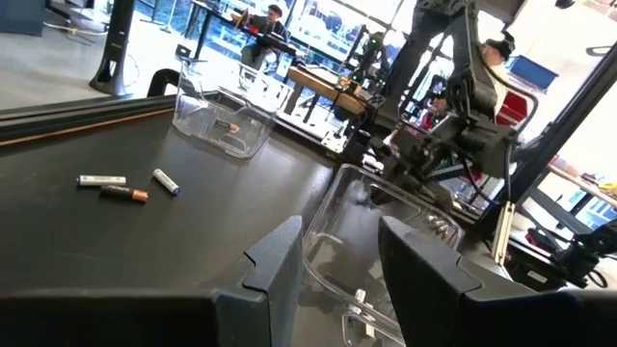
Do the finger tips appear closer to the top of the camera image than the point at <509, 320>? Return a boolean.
true
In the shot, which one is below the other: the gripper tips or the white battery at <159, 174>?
the gripper tips
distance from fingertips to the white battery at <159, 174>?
323 mm
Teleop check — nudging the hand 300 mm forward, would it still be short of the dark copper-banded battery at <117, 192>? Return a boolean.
false
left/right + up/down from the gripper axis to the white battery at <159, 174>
left 192 mm / down 70 mm
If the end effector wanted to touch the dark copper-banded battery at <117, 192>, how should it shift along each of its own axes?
left 212 mm / down 70 mm / forward 199 mm
